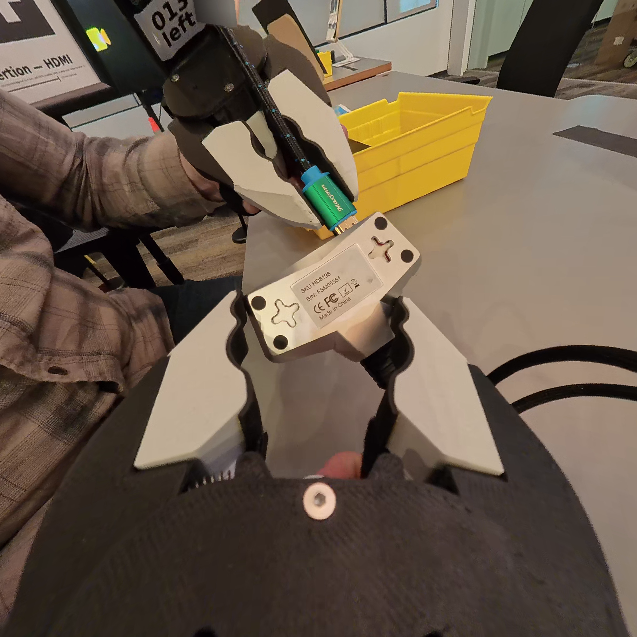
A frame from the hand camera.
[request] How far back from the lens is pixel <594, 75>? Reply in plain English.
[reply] Seen from the camera, pixel <594, 75> lies at a depth of 2615 mm.
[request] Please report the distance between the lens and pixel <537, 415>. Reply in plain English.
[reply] In camera coordinates, pixel <537, 415> has a depth of 187 mm.
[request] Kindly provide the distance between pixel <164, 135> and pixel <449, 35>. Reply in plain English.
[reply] The 3D distance between pixel <164, 135> and pixel <449, 35> comes to 5618 mm.
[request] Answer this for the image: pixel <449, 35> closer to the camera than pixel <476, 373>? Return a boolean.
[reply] false
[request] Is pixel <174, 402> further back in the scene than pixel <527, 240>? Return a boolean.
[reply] false
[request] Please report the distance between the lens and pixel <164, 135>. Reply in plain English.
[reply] In this image, the depth of pixel <164, 135> is roughly 273 mm.
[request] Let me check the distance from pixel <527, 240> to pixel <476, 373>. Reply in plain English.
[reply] A straight line from pixel <527, 240> to pixel <476, 373> would be 314 mm long.
